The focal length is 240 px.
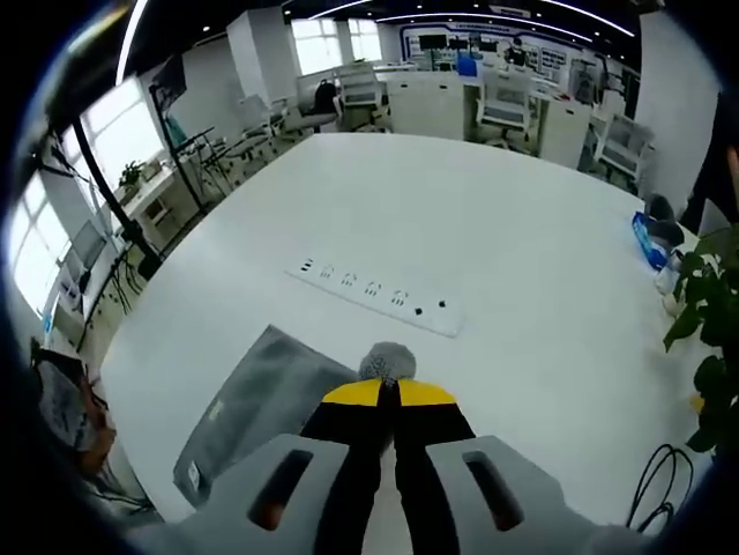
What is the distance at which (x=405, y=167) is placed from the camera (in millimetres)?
580

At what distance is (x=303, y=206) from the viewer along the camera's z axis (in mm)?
524

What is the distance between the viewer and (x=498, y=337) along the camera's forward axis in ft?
0.925

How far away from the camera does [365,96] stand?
211.0 centimetres

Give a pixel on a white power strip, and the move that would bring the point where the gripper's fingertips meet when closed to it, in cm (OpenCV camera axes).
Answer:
(375, 295), offset (-2.1, -2.0, 22.1)

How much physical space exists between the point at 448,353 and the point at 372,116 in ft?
9.765

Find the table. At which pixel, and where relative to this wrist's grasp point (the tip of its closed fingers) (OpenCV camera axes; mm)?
(485,230), offset (171, -126, 276)

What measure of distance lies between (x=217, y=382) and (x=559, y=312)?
51.5 centimetres

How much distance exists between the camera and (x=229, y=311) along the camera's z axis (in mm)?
360

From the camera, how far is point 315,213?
49.8cm

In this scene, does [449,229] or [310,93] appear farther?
[310,93]

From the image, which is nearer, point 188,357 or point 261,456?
point 261,456

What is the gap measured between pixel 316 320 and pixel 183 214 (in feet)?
9.875

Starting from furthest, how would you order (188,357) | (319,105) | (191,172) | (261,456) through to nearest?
(319,105), (191,172), (188,357), (261,456)

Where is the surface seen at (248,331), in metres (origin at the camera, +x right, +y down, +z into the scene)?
(-0.208, 0.094, 0.332)

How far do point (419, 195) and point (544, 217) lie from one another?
267 millimetres

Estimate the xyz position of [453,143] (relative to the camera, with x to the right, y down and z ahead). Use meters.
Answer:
(0.214, -0.386, 0.653)

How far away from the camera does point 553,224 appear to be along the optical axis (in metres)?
0.394

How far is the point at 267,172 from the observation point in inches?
27.70

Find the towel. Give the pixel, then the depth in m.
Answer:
[260, 411], 0.250 m
